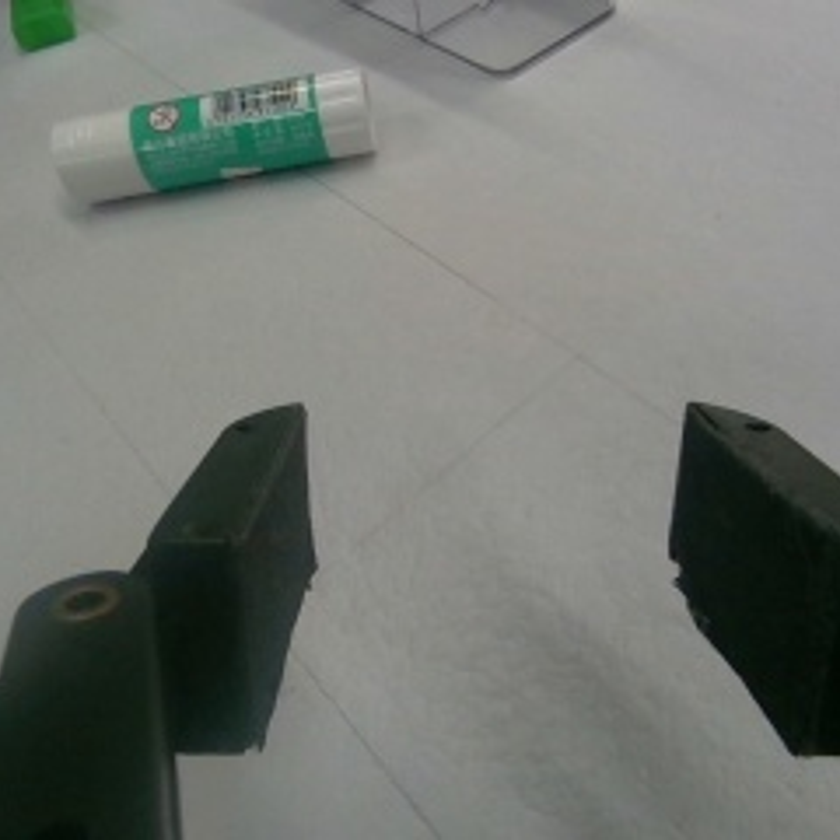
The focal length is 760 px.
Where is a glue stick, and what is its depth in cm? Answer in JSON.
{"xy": [187, 141], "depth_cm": 22.4}
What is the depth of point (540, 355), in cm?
18.4
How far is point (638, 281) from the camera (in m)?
0.194
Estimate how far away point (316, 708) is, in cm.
14.3
